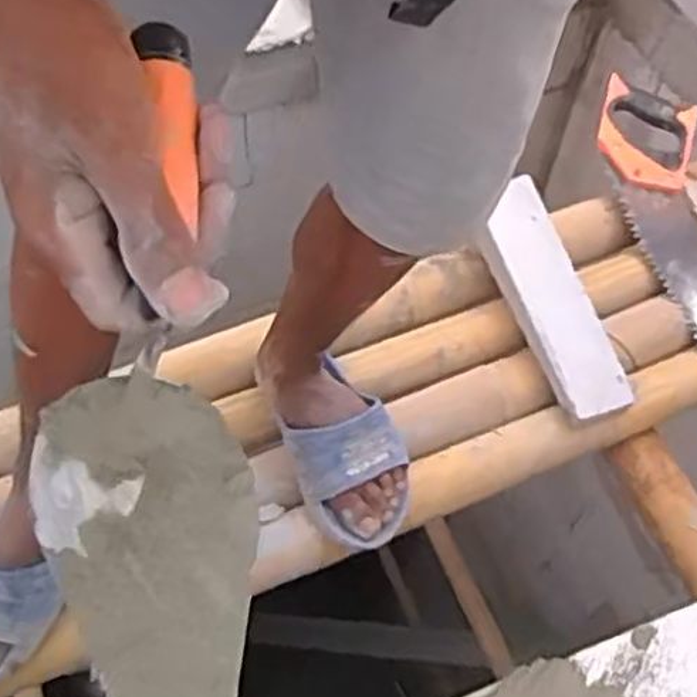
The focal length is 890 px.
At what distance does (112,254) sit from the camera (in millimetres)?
330

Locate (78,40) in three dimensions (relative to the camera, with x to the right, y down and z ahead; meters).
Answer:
(-0.091, -0.104, 0.304)

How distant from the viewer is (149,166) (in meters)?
0.314

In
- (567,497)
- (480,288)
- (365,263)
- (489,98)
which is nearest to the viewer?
(489,98)

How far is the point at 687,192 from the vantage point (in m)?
1.072

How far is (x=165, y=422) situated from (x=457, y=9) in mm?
264

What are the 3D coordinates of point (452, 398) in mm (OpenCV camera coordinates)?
(116, 56, 1003)

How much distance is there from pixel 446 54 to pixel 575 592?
7.249 feet

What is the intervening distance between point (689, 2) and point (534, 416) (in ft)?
2.744

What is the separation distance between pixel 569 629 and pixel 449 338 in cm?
167.9

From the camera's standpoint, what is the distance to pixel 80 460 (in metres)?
0.336

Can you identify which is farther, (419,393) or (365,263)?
(419,393)

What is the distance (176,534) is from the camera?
337 mm

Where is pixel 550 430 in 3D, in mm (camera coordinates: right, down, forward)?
(220, 90, 975)

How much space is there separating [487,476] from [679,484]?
0.229 metres

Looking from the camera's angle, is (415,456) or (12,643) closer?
(12,643)

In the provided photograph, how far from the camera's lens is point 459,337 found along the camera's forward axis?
1.036m

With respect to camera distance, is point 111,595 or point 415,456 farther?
point 415,456

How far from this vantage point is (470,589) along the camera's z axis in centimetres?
233.4

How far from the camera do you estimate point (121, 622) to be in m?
0.309

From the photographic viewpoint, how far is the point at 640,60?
5.155 feet

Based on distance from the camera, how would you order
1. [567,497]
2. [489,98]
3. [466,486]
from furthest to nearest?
[567,497]
[466,486]
[489,98]

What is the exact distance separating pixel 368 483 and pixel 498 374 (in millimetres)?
213
